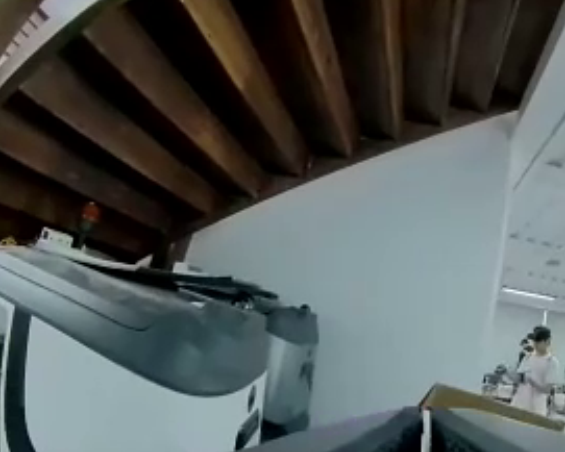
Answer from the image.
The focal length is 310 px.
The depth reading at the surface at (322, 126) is 151 cm.
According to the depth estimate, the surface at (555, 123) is 126 cm from the camera.
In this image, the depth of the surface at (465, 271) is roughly 136 cm.
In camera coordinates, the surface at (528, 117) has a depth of 133 cm.
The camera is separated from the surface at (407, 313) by 140 cm.
